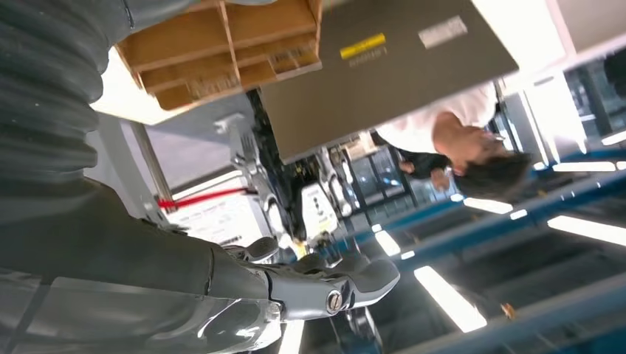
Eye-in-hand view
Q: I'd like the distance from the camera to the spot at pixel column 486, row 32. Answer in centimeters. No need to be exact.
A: 47 cm.
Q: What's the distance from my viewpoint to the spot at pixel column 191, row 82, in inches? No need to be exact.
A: 14 in.
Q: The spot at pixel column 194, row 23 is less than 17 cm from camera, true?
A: No.
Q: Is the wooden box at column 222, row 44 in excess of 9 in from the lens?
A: Yes.
